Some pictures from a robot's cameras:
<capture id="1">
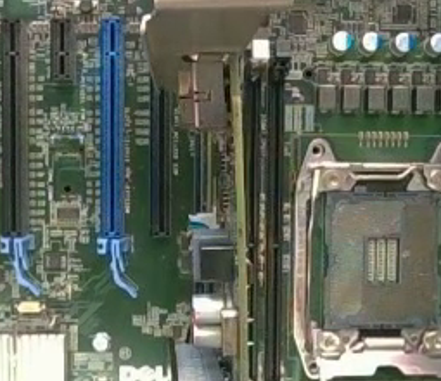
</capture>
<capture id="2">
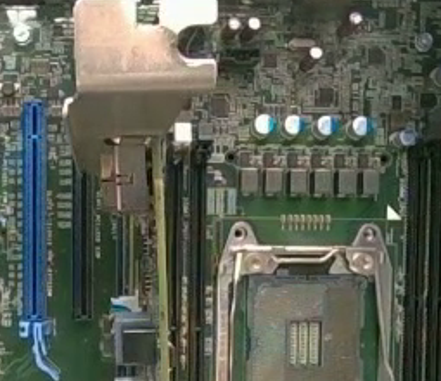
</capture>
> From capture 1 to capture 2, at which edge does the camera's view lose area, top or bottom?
bottom
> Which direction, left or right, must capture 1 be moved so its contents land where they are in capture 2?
left
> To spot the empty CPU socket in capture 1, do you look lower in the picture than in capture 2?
no
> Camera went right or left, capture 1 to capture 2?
right
